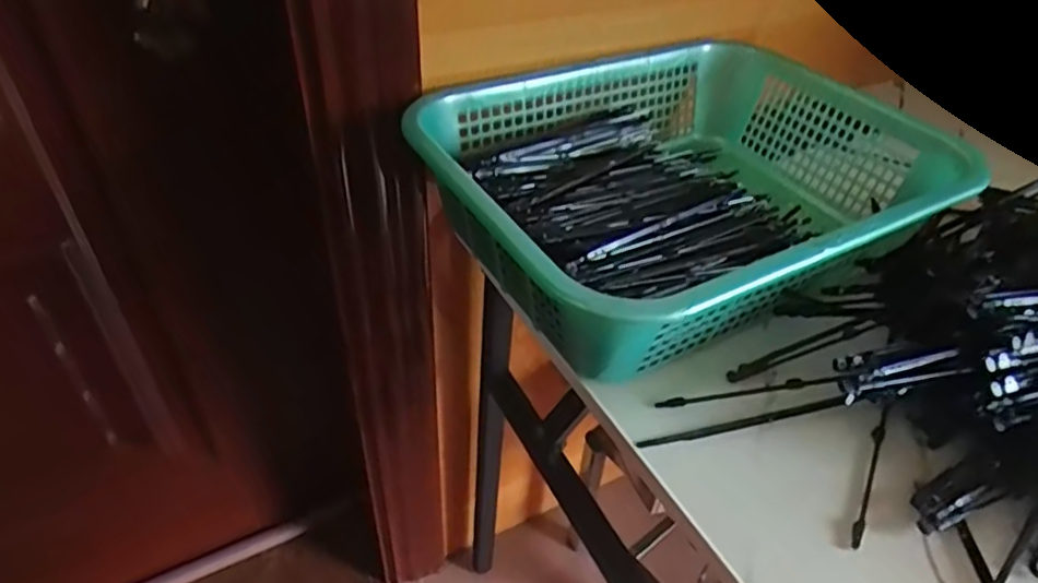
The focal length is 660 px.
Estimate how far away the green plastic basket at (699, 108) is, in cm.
53.8
